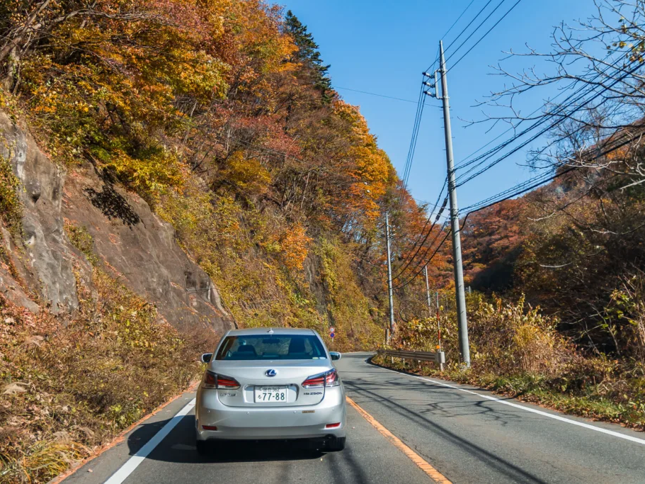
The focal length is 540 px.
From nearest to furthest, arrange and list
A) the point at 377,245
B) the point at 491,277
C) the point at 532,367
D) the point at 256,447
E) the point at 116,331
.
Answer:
the point at 256,447 → the point at 116,331 → the point at 532,367 → the point at 377,245 → the point at 491,277

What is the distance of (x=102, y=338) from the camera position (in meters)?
10.1

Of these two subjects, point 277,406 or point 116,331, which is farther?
point 116,331

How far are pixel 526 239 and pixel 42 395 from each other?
132ft

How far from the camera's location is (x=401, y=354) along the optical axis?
21.0 m

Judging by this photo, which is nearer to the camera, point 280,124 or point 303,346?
point 303,346

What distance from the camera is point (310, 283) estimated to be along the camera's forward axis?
3837 centimetres

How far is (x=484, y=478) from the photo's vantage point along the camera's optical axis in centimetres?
494

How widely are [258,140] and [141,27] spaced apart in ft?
57.5

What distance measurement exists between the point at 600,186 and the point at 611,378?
1596cm

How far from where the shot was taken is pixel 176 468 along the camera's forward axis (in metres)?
5.42

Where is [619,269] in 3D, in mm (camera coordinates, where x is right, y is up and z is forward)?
(12592, -1169, 22974)

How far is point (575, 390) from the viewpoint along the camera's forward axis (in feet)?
34.2

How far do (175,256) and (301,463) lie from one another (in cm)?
1735

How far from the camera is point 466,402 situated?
10313 millimetres

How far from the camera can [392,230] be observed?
5404 cm

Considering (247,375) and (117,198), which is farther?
(117,198)

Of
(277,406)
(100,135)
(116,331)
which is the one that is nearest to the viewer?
(277,406)

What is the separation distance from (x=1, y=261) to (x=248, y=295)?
68.8 ft

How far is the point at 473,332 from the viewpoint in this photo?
63.3ft

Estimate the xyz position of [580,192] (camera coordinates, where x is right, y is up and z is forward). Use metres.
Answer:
(12.44, 2.39, 26.08)

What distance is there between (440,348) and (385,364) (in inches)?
210

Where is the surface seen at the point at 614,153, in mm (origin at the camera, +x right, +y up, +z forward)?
(10964, 3328, 20388)
